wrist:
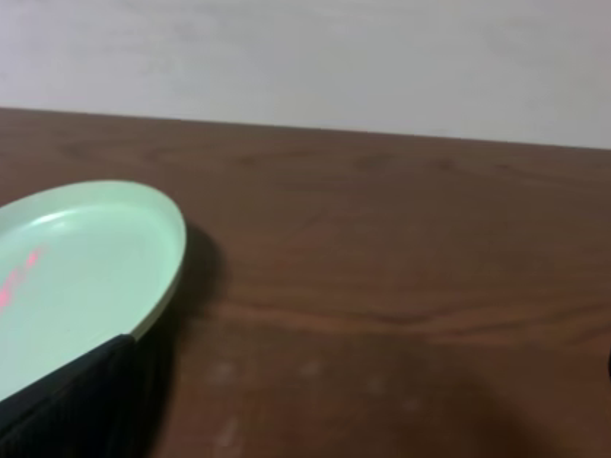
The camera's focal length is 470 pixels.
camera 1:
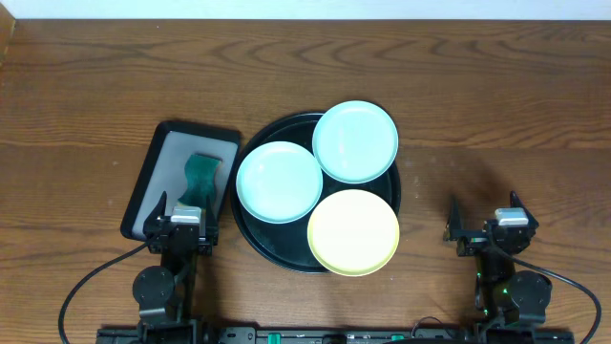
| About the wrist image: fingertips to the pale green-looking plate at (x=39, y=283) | 32 cm |
